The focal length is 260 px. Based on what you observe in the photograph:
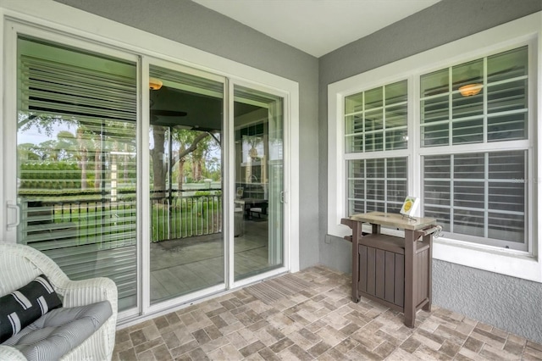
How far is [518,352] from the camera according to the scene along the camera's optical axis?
1.99 meters

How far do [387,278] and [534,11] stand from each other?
256 cm

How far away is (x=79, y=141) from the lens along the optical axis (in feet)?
7.14

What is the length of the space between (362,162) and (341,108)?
2.68 ft

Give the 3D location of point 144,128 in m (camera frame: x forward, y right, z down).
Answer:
(2.44, -1.18, -0.49)

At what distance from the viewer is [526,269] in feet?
7.11

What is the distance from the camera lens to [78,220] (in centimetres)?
220

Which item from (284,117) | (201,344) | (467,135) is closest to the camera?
(201,344)

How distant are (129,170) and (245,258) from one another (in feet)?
5.53

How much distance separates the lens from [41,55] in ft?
6.68

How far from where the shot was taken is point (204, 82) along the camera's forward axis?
9.39ft

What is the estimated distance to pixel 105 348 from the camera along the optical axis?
162cm

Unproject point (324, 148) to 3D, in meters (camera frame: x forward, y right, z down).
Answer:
(3.81, 0.79, -0.46)

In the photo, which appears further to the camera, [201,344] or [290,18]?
[290,18]

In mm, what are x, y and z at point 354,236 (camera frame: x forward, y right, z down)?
(2764, 883, 596)

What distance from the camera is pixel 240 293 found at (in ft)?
9.73

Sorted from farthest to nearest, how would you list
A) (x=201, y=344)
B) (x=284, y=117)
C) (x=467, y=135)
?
(x=284, y=117)
(x=467, y=135)
(x=201, y=344)

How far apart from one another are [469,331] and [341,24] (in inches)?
131

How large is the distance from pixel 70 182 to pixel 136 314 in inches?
51.6

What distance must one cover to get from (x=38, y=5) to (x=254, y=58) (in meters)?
1.98

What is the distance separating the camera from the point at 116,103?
2346 millimetres

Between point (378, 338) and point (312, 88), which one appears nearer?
point (378, 338)
